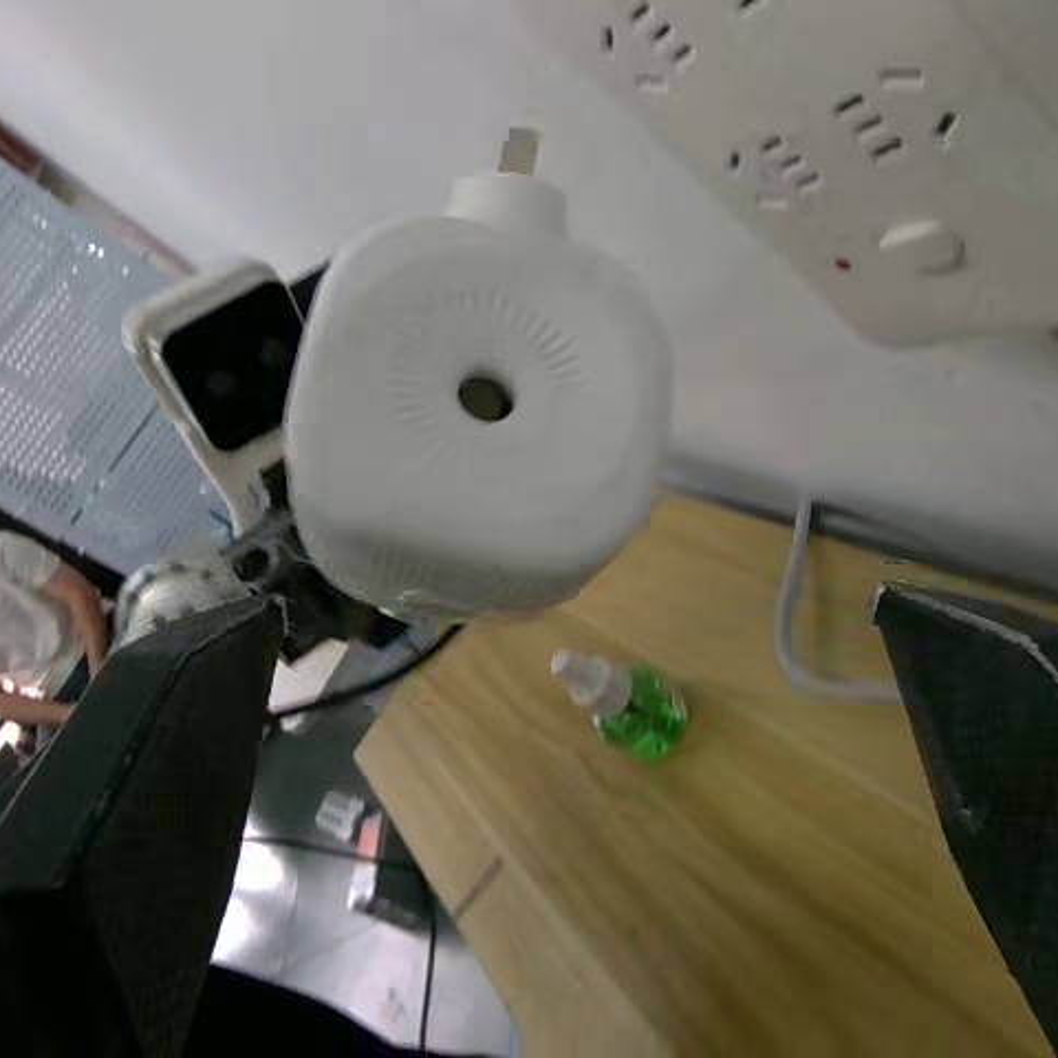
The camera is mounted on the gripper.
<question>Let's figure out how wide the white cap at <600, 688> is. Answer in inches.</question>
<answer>1.0</answer>
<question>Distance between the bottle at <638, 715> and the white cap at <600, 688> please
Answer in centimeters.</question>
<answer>3.1</answer>
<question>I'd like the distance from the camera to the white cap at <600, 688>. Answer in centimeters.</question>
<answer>41.7</answer>
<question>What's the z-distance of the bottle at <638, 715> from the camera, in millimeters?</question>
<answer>433</answer>
